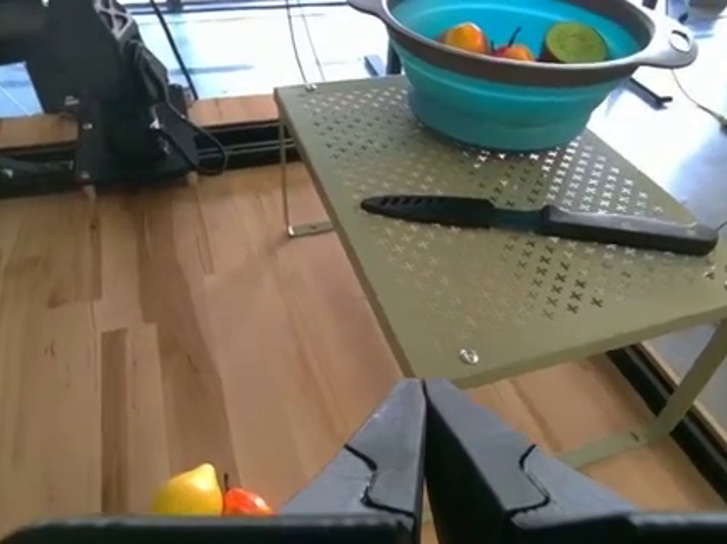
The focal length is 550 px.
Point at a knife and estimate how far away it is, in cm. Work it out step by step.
Location: (623, 229)
Opposite edges: (365, 200), (715, 241)
Apparent span = √((715 - 365)² + (241 - 200)²) = 352 px
Actual span ≈ 21.4 cm
Depth = focal length · actual span / apparent span = 550 · 21.4 / 352 = 33.4 cm
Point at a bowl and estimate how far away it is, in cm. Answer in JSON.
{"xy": [503, 103], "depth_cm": 34.8}
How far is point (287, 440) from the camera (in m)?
0.393
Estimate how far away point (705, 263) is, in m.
0.329
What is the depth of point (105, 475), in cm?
36.4
